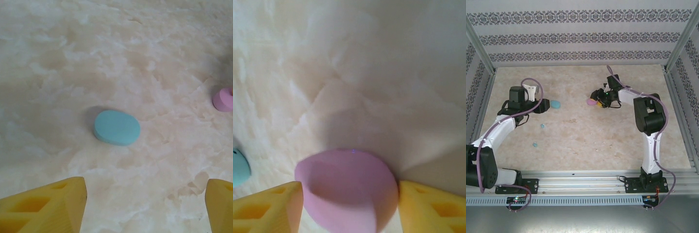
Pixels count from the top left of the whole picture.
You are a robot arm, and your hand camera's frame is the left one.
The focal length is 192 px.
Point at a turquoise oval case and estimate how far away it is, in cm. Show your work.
Pixel: (117, 127)
Endpoints: (94, 124), (140, 131)
Apparent span = √((140 - 94)² + (131 - 124)²) = 47 px
True span ≈ 5.9 cm
Distance from the camera = focal length × true span / apparent span = 192 × 5.9 / 47 = 24.1 cm
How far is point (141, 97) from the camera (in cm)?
30.1
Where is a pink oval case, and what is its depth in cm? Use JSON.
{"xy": [226, 99], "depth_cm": 32.9}
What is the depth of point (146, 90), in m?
0.309
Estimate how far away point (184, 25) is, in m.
0.411
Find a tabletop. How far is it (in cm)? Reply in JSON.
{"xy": [153, 58], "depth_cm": 34.1}
